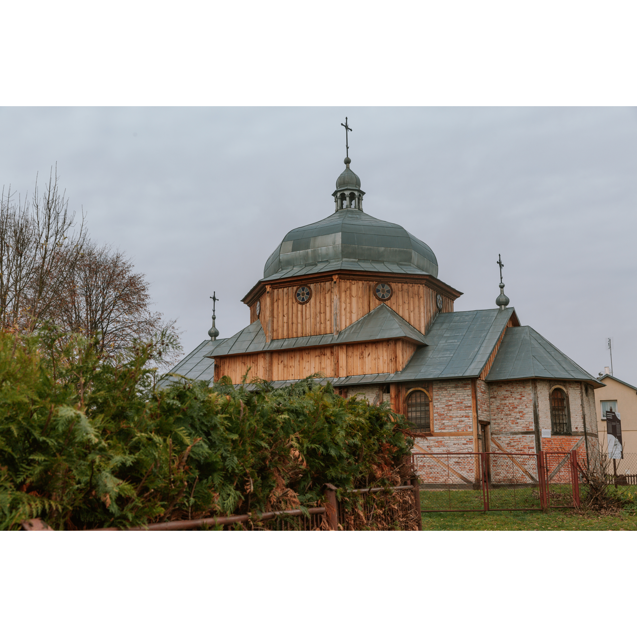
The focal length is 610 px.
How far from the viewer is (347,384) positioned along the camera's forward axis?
22891 millimetres

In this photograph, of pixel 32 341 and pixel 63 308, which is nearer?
pixel 32 341

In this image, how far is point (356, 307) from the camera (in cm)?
2453

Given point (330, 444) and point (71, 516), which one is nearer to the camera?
point (71, 516)

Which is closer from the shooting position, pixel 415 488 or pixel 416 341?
pixel 415 488

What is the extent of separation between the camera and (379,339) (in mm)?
22891

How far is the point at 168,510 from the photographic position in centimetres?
297

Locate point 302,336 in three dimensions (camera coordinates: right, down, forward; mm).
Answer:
(-643, 737, 24891)

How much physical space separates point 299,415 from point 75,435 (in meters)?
2.52

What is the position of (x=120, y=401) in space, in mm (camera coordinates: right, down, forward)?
(-957, 403, 2957)

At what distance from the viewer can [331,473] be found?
497 cm

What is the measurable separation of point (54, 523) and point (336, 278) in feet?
72.3

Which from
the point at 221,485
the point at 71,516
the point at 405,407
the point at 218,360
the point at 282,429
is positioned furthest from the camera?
the point at 218,360

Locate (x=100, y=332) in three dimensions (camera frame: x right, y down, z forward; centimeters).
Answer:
(-108, 7, 303)

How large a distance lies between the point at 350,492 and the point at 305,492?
0.71 metres

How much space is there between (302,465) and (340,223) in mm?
22941

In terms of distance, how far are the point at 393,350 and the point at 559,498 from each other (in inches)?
354

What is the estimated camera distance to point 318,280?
24875mm

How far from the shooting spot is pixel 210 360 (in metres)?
30.8

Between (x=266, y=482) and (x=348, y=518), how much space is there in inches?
64.7

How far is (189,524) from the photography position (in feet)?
9.86

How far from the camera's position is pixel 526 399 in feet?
73.5

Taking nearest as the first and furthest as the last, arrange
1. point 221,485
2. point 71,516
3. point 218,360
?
point 71,516
point 221,485
point 218,360
